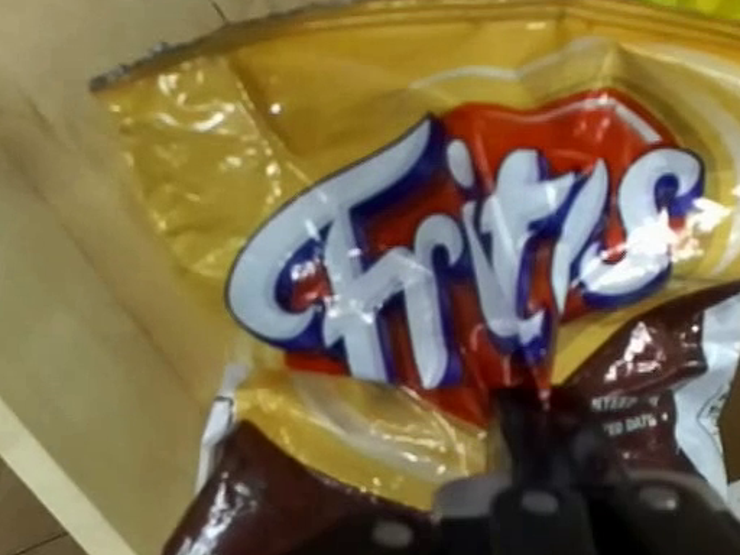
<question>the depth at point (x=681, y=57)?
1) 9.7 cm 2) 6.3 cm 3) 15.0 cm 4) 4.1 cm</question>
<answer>3) 15.0 cm</answer>
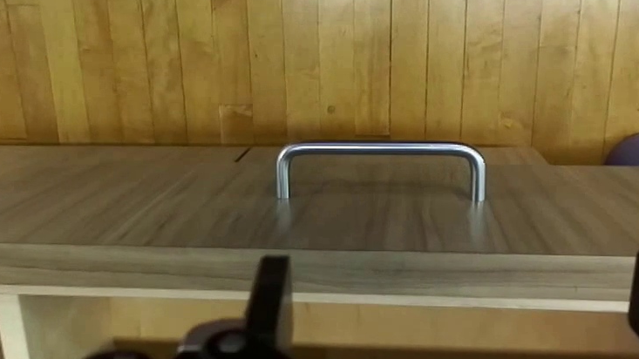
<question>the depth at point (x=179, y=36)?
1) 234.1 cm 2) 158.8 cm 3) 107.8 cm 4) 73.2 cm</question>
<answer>3) 107.8 cm</answer>
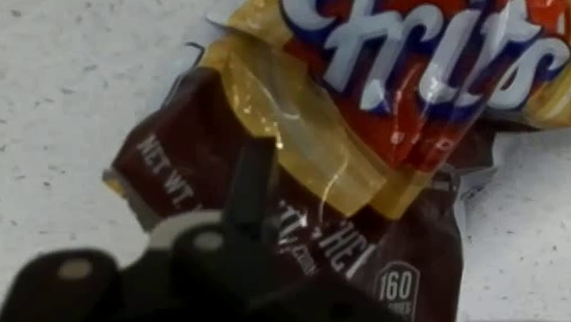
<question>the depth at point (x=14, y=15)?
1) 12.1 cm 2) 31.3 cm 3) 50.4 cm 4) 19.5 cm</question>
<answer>4) 19.5 cm</answer>
